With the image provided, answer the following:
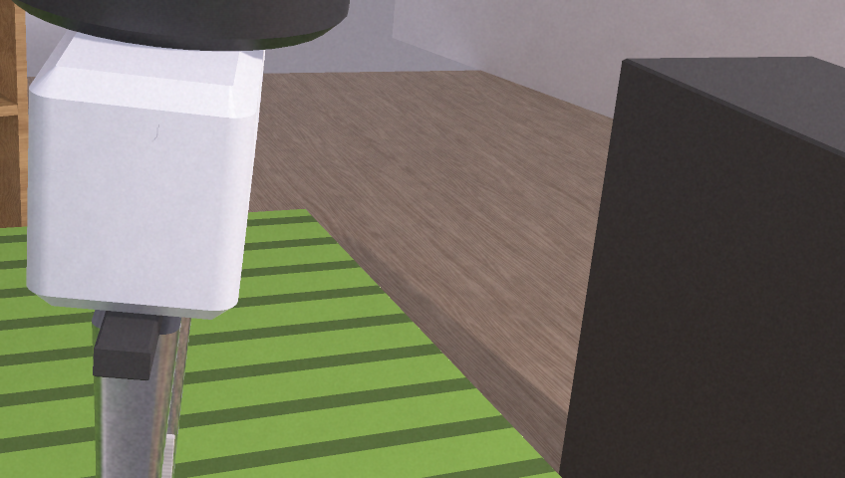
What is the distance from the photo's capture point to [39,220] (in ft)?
0.624

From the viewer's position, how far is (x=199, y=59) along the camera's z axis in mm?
197

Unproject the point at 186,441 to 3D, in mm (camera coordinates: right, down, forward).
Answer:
(-144, 123, 732)

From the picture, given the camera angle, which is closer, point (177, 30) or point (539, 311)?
point (177, 30)

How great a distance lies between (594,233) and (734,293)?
189.4 cm

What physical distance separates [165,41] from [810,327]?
1.190 metres

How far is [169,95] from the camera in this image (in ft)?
0.607

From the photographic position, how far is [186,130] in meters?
0.186

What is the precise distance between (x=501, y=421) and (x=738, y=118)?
0.706 metres

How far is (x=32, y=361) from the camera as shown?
80.8 centimetres

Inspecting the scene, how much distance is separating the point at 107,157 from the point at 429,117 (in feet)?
13.419

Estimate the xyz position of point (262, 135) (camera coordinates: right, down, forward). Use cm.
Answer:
(-51.3, -33.1, 385.6)

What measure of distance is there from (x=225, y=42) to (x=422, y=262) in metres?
2.782

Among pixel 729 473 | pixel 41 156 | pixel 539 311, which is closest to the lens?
pixel 41 156

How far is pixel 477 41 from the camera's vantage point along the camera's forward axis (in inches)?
196.87

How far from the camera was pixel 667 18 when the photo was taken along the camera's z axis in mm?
4192

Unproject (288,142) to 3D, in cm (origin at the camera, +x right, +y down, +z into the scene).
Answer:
(-42.5, -30.5, 381.1)

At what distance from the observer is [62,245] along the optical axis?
0.192 meters

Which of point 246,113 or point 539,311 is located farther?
point 539,311

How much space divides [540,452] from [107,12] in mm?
2049

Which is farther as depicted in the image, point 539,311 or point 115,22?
point 539,311

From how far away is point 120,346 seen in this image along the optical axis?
7.58 inches

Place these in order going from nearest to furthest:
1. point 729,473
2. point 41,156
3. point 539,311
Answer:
point 41,156, point 729,473, point 539,311
